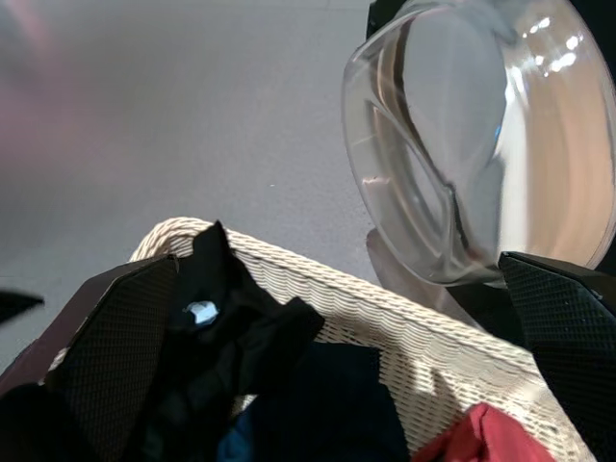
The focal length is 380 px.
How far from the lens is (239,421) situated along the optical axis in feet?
1.02

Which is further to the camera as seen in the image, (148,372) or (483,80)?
(483,80)

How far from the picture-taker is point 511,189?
0.840 ft

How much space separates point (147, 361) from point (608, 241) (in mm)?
250

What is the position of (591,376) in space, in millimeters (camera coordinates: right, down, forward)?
(56, 29, 73)

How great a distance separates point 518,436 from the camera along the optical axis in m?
0.29

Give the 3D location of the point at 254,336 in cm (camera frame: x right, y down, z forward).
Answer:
(-4.6, 9.5, 33.6)

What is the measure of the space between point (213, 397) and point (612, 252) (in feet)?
0.98

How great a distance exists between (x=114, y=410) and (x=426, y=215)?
298 millimetres

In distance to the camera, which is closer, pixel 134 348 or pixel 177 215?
pixel 134 348

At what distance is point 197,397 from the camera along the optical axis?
304mm

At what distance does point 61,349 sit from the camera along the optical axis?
61mm

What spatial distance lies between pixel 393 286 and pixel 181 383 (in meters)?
0.47

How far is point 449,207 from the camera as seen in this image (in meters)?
0.30

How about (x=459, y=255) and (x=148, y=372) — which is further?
(x=459, y=255)

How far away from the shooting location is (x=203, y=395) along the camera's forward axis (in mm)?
306

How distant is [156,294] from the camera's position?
0.301 feet

